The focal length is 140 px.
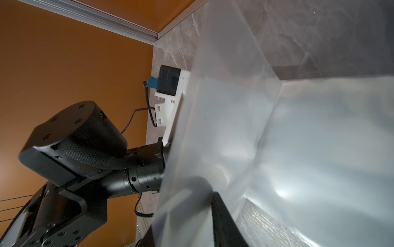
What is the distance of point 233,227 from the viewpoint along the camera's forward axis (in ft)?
0.212

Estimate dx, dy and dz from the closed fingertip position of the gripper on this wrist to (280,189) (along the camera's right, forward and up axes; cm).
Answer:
(9.3, 5.3, -1.8)

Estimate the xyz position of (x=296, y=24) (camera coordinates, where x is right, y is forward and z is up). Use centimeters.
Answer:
(11.8, 15.7, 10.2)

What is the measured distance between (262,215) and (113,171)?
200 millimetres

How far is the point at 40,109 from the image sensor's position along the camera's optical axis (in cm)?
46.9

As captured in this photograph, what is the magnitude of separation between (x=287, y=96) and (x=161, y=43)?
49.9cm

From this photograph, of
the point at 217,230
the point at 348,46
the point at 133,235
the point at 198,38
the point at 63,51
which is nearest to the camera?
the point at 217,230

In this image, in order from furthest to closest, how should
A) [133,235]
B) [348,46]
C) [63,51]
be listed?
[133,235] → [63,51] → [348,46]

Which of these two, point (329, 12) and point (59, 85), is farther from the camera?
point (59, 85)

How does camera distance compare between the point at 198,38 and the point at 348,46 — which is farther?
the point at 198,38

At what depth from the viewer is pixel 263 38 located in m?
0.189

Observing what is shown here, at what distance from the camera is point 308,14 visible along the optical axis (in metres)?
0.148

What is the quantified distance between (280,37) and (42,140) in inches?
10.59

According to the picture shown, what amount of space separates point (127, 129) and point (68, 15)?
41.9 centimetres

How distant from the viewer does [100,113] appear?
0.144 meters

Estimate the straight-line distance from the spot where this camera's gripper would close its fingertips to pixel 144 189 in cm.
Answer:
10.1

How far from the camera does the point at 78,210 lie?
0.509 feet

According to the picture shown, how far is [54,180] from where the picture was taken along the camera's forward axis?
134 mm

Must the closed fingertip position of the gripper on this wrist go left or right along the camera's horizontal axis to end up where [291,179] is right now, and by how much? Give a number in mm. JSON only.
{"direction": "right", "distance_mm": 100}

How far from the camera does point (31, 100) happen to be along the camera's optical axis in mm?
455

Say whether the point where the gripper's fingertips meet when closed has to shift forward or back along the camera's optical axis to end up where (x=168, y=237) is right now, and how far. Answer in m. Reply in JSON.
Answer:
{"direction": "back", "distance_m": 0.027}

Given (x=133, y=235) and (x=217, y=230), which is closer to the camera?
(x=217, y=230)

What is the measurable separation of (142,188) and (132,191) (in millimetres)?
16

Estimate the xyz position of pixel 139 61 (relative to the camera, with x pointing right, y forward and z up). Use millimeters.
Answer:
(-235, 603, 239)

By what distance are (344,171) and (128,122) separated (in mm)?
656

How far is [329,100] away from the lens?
118 millimetres

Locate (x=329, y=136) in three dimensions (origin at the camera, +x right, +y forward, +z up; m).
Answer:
(0.117, 0.118, -0.013)
